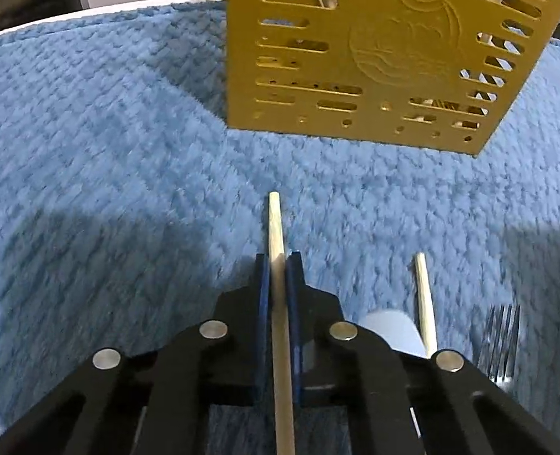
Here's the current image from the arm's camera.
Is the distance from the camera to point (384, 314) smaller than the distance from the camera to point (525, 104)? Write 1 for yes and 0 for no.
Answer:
1
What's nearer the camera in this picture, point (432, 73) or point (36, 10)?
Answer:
Point (432, 73)
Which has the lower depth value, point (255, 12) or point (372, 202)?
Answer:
Point (255, 12)
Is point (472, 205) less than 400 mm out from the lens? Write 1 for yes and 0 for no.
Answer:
1
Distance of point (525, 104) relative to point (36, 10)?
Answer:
1026 mm
